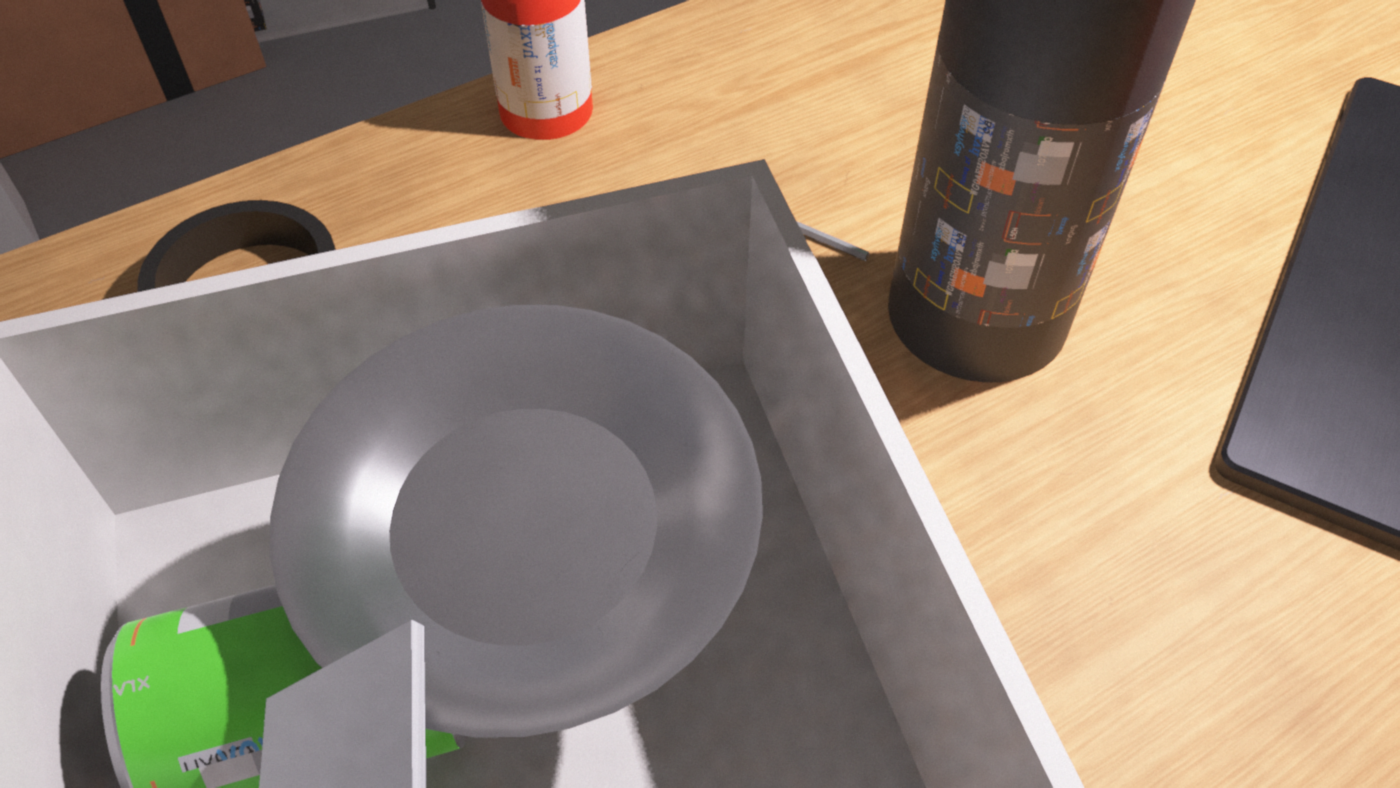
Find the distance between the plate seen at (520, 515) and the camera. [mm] approximately 428 millimetres
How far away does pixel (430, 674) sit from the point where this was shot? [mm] approximately 386 millimetres
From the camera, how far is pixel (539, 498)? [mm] approximately 432 millimetres
